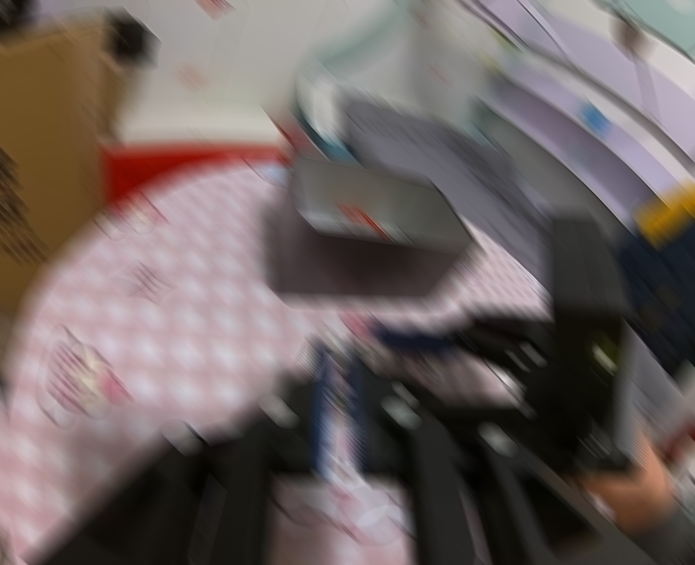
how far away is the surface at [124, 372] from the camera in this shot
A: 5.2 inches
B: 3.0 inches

A: 5.2 inches

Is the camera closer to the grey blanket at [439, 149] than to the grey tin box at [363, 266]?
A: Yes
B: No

B: No

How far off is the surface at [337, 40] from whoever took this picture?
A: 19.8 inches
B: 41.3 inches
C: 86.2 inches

B: 41.3 inches

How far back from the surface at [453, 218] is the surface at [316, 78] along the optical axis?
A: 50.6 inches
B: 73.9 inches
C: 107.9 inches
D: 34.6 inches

D: 34.6 inches

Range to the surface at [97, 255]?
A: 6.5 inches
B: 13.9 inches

A: 6.5 inches

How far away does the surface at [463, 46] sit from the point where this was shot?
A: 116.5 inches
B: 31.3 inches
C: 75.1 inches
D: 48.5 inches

D: 48.5 inches

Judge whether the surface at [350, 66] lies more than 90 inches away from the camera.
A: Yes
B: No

B: No

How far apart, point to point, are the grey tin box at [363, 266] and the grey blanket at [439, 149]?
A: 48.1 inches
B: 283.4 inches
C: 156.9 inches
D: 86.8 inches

A: 48.1 inches

